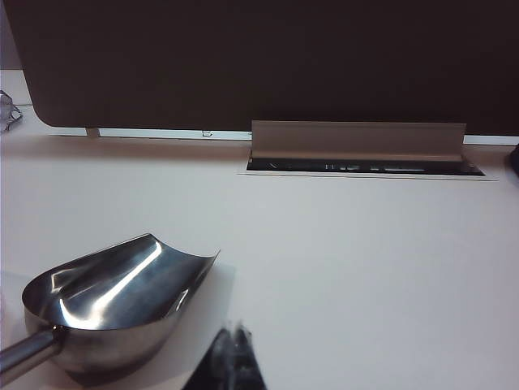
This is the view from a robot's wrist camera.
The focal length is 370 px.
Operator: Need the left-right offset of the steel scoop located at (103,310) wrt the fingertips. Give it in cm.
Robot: 11.9 centimetres left.
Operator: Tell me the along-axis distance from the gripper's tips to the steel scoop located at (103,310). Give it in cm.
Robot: 13.4 centimetres.
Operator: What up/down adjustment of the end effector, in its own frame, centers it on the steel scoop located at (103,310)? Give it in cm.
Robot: 14.7 centimetres down.
